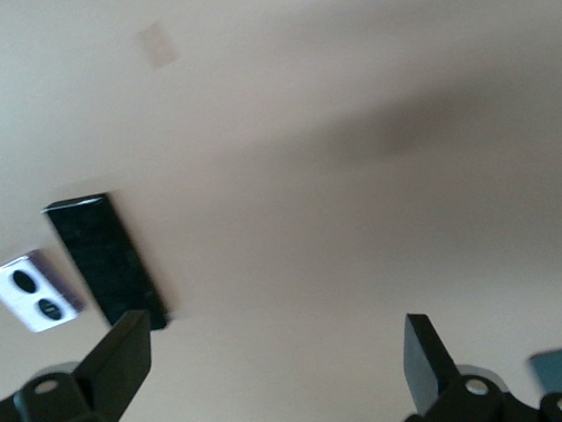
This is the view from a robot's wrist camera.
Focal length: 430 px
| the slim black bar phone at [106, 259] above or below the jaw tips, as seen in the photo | Above |
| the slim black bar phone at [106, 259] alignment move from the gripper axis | Left: 18.6 centimetres, then down: 5.9 centimetres |
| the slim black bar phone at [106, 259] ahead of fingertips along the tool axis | 25.3 centimetres |
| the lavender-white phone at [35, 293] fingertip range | 41.2 centimetres |
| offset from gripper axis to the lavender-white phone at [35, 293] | Left: 27.9 centimetres, then down: 10.6 centimetres |
